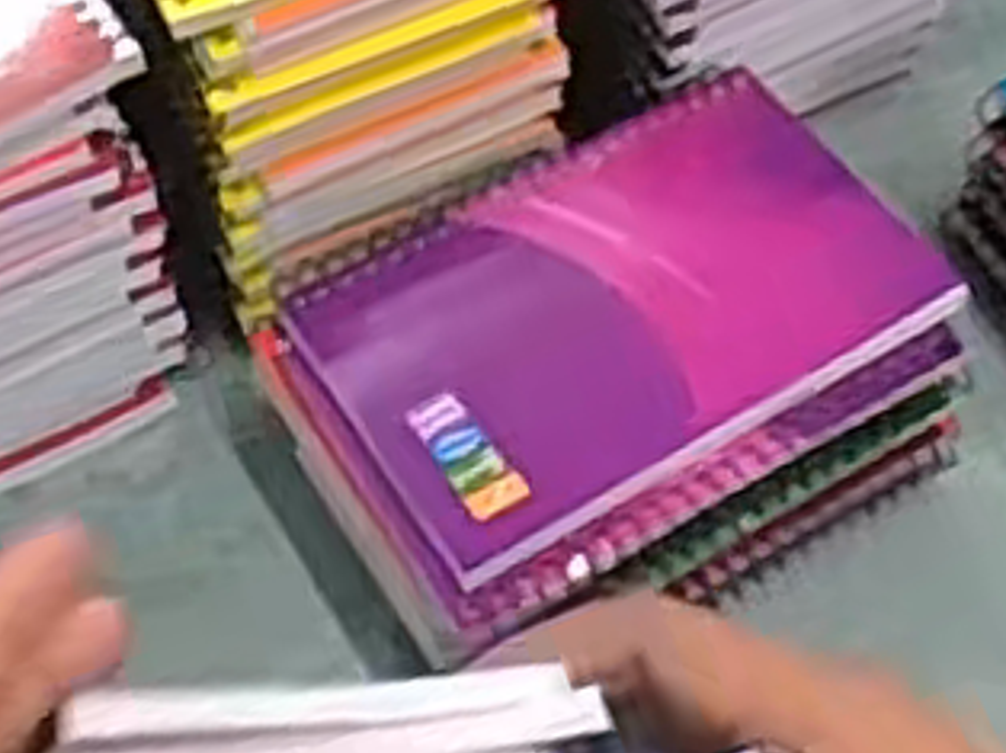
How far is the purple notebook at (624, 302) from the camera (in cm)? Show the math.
Edges: (368, 462), (858, 176)
Physical span ≈ 12.7 cm
Span in pixels = sqrt((858 - 368)^2 + (462 - 176)^2) = 567 px
Focal length ≈ 2080 px
Distance = focal length * physical span / span in pixels = 2080 * 12.7 / 567 = 46.6 cm
